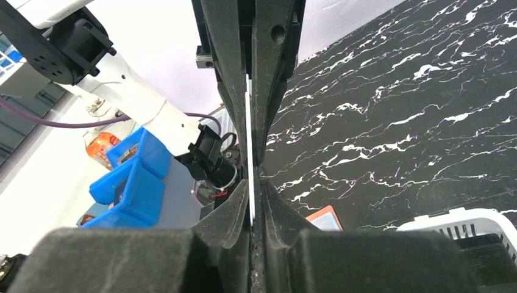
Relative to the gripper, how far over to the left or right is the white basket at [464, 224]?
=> right 22.4 cm
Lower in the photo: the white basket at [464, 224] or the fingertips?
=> the white basket at [464, 224]
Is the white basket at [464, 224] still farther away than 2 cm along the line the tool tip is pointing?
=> yes
